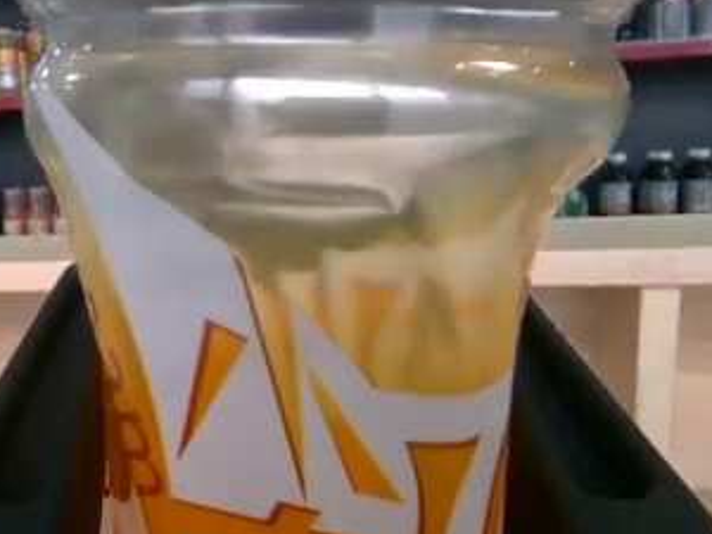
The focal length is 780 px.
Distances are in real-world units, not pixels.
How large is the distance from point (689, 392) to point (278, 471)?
0.48m

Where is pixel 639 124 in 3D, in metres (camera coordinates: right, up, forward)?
(0.622, 0.318, 1.903)

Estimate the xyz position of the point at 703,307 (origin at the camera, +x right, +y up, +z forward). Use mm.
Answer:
(198, -25, 494)

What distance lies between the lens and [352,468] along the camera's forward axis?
0.08 meters

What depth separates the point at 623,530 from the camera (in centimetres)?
7.9

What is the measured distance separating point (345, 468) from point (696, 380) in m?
0.48

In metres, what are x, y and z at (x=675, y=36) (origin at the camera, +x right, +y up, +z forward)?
(0.657, 0.484, 1.799)

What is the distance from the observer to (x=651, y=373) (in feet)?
1.40

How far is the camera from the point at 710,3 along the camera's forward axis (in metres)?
1.77

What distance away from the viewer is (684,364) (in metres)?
0.51

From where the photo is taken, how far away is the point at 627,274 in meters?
0.42

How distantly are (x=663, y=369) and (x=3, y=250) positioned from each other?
0.41 meters

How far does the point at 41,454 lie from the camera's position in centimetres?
8.0

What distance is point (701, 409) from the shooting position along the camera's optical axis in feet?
1.69

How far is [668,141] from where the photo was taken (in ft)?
6.23
